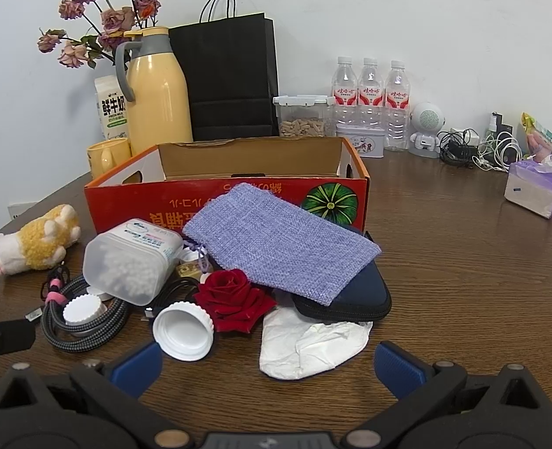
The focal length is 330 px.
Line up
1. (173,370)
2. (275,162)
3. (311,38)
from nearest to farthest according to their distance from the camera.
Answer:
(173,370)
(275,162)
(311,38)

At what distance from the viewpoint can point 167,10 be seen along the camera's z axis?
0.712 m

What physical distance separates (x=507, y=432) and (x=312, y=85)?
814 millimetres

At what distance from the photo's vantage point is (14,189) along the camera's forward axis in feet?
3.458

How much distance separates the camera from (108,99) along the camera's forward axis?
66.9 cm

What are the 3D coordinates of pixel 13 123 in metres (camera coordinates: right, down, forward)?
(-1.003, -0.434, 0.919)

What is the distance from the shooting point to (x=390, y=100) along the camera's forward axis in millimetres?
691

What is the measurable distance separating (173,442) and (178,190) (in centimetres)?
30.6

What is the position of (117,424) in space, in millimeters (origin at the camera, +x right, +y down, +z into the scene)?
(-35, 42, 55)

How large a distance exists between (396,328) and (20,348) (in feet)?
0.839

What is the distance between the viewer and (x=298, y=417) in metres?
0.164

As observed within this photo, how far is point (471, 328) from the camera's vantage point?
0.219 meters

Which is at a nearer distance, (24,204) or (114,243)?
(114,243)

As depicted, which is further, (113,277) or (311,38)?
(311,38)

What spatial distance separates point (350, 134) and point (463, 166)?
273 mm

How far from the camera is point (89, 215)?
0.459 metres

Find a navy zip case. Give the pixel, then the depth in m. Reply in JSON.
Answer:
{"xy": [349, 300], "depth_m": 0.209}

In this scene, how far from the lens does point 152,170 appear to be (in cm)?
52.1
